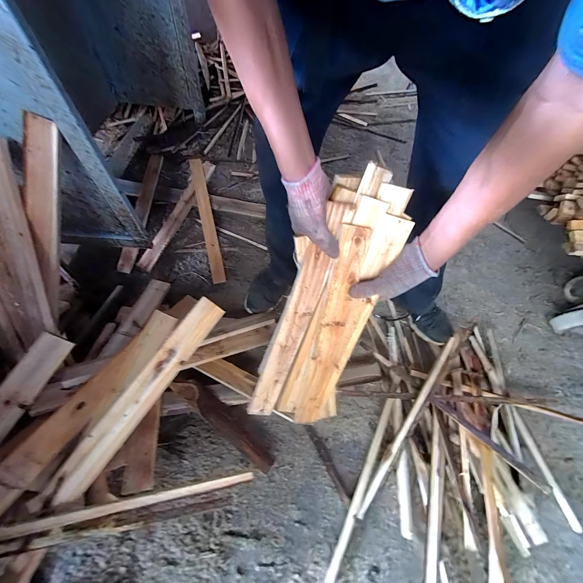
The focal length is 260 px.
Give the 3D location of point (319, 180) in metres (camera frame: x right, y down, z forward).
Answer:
(0.042, -0.164, 0.381)

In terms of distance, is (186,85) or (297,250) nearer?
(297,250)

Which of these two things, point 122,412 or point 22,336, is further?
point 22,336

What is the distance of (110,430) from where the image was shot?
43.3 cm

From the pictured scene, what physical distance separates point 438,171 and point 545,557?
90.8cm

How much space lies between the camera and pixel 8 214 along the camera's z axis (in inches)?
18.18

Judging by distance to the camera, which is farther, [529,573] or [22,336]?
[529,573]

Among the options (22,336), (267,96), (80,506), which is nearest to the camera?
(267,96)

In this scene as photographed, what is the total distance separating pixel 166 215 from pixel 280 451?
89.6 centimetres

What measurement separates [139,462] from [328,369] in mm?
437

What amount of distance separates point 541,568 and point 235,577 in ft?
2.26

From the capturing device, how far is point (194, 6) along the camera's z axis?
3.881ft

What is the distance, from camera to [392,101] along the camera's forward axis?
4.946 ft

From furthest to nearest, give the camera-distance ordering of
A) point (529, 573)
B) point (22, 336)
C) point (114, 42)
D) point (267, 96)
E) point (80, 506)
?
1. point (114, 42)
2. point (529, 573)
3. point (22, 336)
4. point (80, 506)
5. point (267, 96)

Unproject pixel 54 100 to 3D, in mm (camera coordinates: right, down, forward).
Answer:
(-367, -295, 396)

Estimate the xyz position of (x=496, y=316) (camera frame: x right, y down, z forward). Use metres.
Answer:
(0.723, 0.087, 0.902)

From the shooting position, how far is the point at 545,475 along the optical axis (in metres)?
0.67

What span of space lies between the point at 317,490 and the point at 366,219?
24.65 inches

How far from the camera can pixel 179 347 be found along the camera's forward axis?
486mm

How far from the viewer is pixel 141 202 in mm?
897

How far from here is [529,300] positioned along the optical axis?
94.5cm

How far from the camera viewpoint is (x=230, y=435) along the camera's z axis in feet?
1.97

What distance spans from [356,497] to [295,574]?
0.19 m
